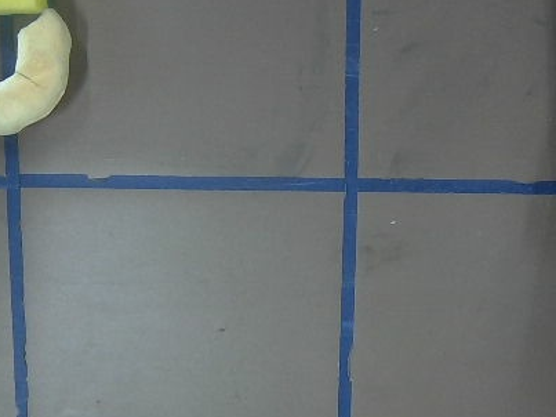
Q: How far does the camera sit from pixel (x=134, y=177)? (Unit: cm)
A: about 47.2 cm
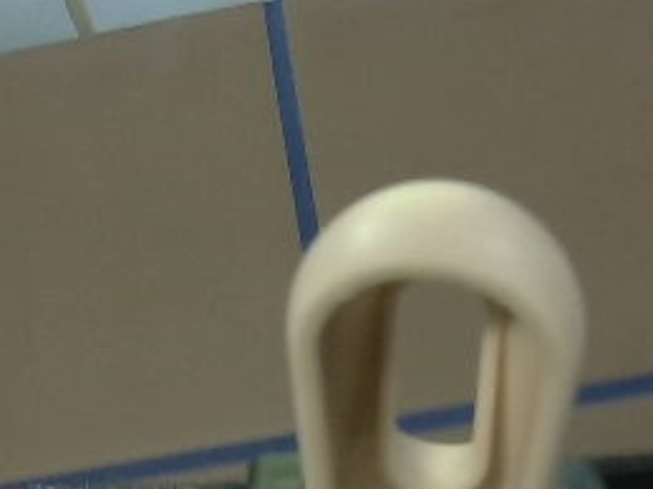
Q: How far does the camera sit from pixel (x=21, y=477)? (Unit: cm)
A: about 54.9 cm
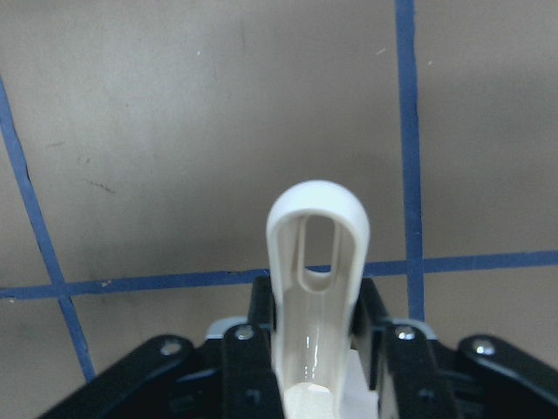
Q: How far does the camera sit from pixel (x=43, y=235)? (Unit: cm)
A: about 26.7 cm
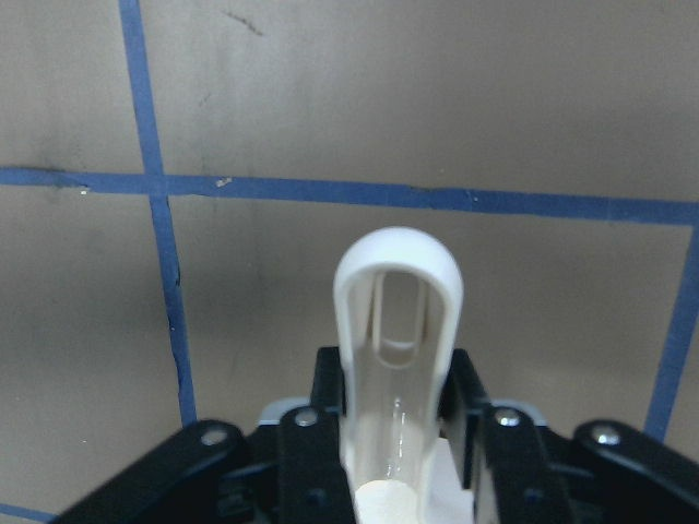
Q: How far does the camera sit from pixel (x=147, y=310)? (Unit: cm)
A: about 26.1 cm
